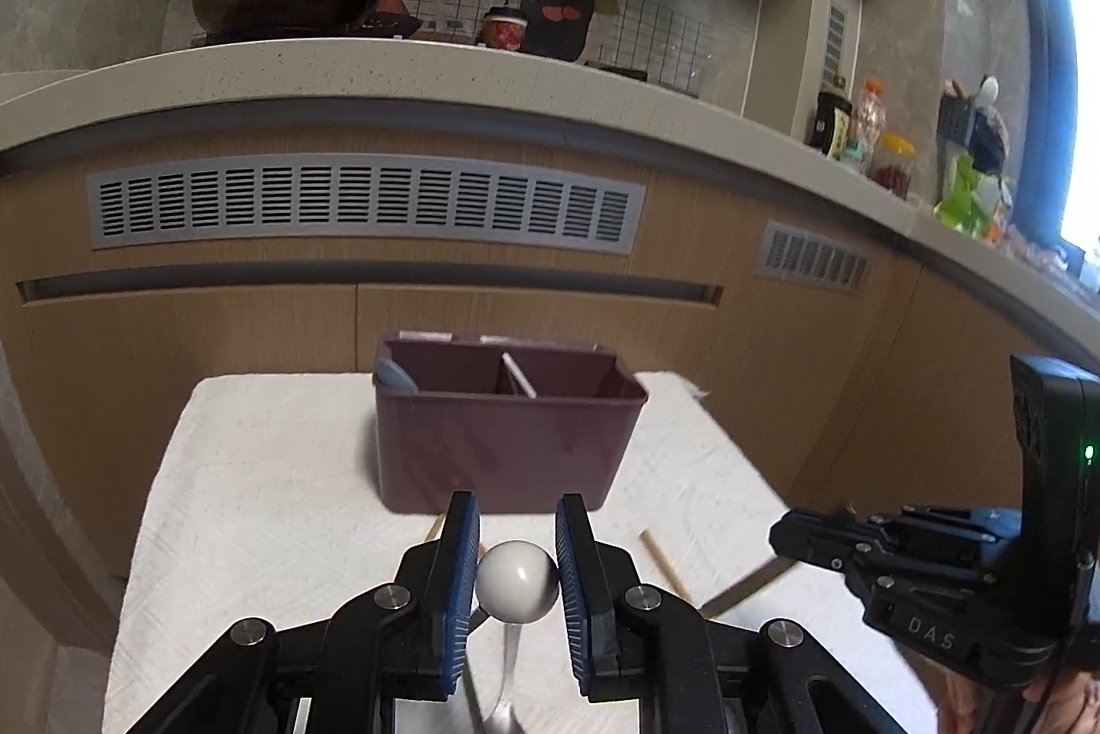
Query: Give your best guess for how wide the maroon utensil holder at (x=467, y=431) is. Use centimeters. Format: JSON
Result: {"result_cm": 17.6}
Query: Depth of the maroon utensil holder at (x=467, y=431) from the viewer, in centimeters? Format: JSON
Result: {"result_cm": 30.5}
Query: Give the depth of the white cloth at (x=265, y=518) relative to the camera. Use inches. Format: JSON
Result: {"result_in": 11.8}
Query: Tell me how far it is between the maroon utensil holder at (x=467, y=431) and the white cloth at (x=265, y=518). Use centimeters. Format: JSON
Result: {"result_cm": 16.4}
